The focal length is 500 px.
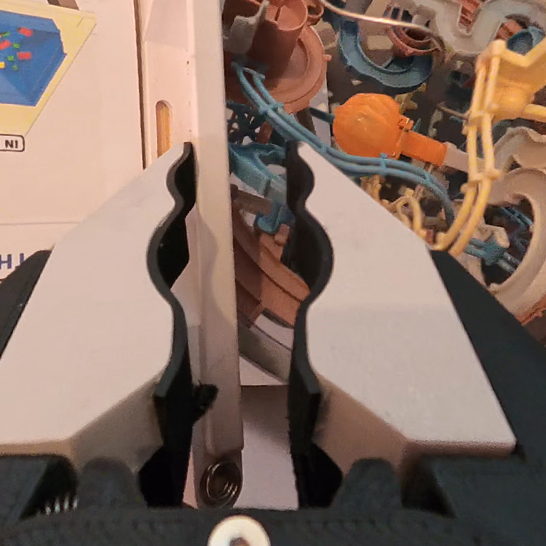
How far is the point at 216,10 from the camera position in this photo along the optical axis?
131 mm

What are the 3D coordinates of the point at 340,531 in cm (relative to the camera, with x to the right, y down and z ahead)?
(0.6, 2.5, 5.6)

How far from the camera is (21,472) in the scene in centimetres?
6.2

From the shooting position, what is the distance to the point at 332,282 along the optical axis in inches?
3.48

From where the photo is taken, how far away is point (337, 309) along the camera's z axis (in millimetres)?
84

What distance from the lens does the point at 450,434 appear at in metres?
0.069

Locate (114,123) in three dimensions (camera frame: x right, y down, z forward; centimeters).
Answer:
(-4.3, -4.1, 12.9)

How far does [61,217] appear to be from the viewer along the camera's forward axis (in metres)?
0.121

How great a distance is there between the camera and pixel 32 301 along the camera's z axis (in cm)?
8.2

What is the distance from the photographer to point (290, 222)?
0.164m

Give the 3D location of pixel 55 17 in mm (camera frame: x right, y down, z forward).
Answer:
(-57, -67, 120)

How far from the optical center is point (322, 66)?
19.3cm
